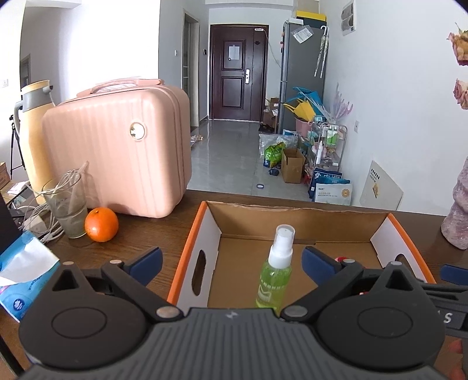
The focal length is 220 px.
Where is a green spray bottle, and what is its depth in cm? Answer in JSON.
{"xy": [275, 275], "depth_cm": 20.4}
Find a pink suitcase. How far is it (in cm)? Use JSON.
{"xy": [129, 127], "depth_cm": 29.4}
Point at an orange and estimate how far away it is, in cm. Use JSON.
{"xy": [101, 222], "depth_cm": 31.8}
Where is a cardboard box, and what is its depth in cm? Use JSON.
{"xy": [293, 160], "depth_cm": 205.2}
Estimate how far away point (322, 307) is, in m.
0.061
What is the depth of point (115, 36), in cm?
189.5
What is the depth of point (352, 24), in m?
1.232
